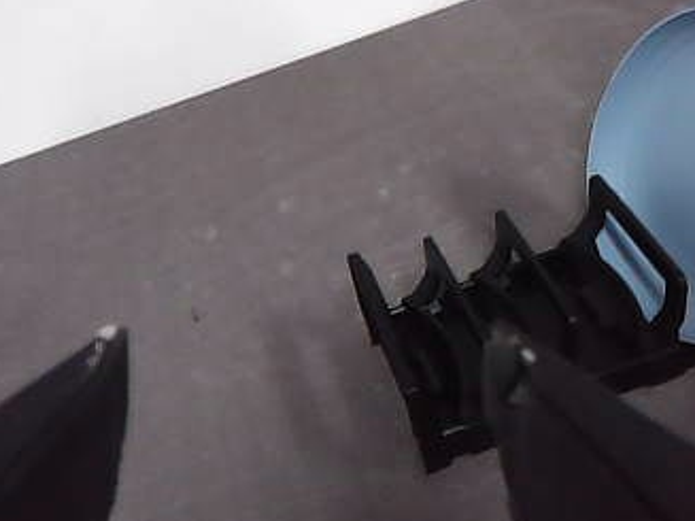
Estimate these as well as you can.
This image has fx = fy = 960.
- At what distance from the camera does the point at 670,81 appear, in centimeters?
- Around 61.6 cm.
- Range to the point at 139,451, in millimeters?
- Around 652 mm.
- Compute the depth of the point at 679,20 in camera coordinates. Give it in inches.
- Around 23.0 in.
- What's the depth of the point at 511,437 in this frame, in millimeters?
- Around 123 mm.
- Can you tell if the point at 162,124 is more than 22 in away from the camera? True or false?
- True.
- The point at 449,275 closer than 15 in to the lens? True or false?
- False.
